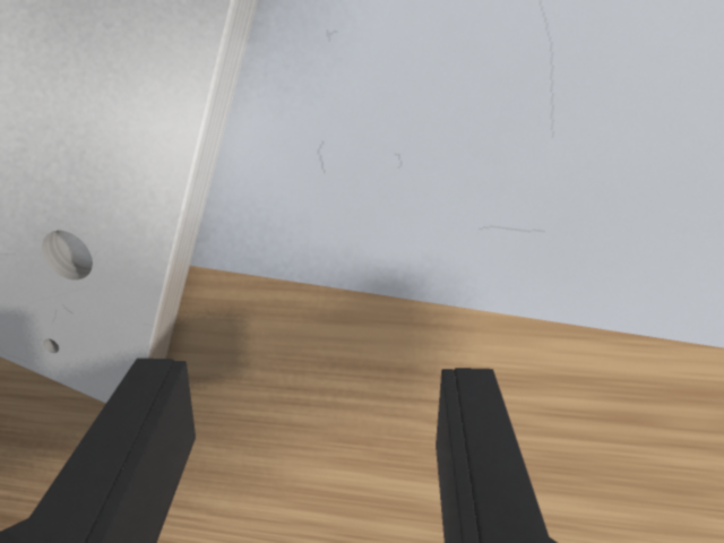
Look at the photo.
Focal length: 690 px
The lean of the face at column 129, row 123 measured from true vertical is 90°.
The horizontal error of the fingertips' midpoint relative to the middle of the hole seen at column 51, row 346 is 0.078 meters.
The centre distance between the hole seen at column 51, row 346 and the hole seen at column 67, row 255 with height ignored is 0.027 meters.
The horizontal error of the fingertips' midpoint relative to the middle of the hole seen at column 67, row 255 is 0.066 meters.
